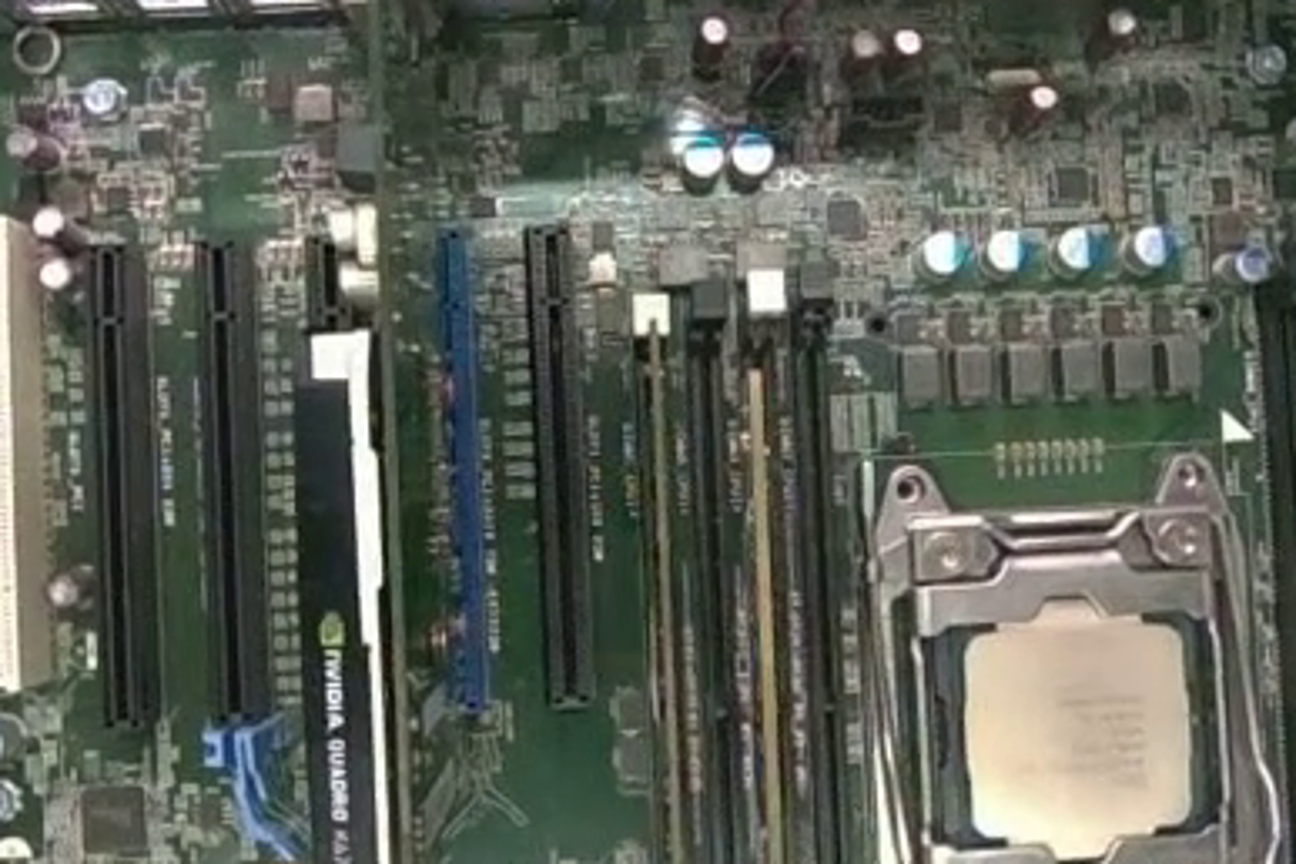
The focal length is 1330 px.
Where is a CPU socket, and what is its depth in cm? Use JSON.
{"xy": [1073, 745], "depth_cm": 25.2}
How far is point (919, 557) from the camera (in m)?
0.255
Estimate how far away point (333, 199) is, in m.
0.256
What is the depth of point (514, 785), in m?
0.253
